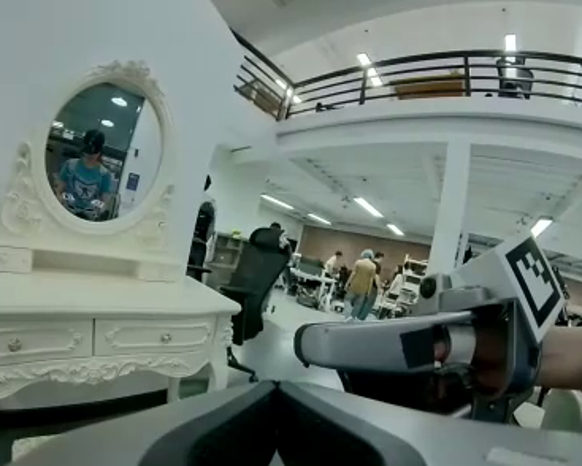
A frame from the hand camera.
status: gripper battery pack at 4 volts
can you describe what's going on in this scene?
it's a big, bright indoor space with white walls, a railed upper level and ceiling lights. a white ornate dressing table with an oval mirror is on the left, and someone in a blue shirt and dark cap shows in the mirror. in the background there are office chairs, desks and a few people standing around.
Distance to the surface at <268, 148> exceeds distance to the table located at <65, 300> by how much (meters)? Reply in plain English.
I'd say 3.08m.
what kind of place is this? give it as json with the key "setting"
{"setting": "large indoor office or workshop space with an upper level"}
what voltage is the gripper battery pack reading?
the gripper battery pack is at 4 volts.
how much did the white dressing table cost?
can't tell from the photo
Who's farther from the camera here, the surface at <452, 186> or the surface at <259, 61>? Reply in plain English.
It's the surface at <259, 61>.
